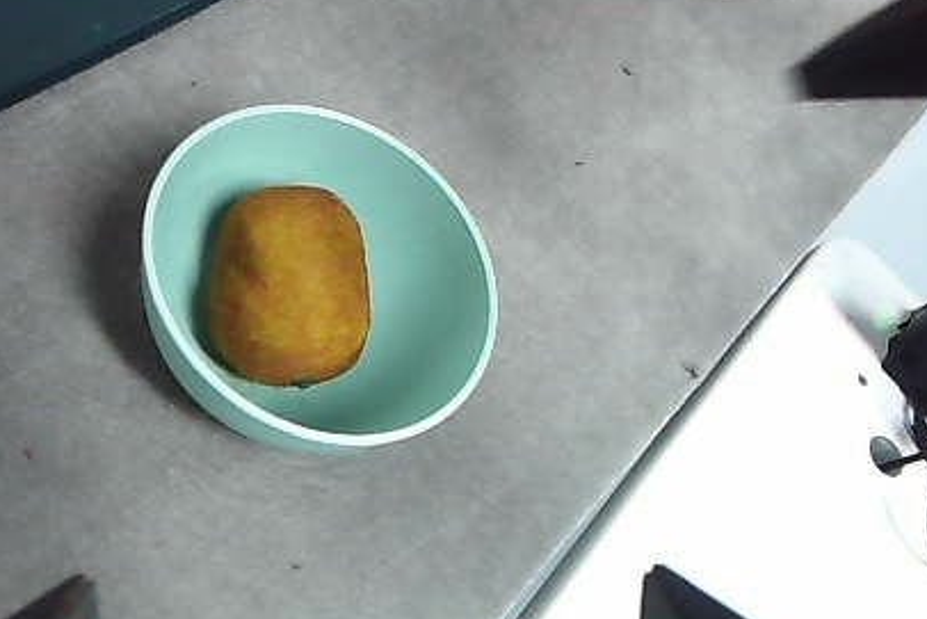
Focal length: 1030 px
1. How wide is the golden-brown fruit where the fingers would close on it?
52 mm
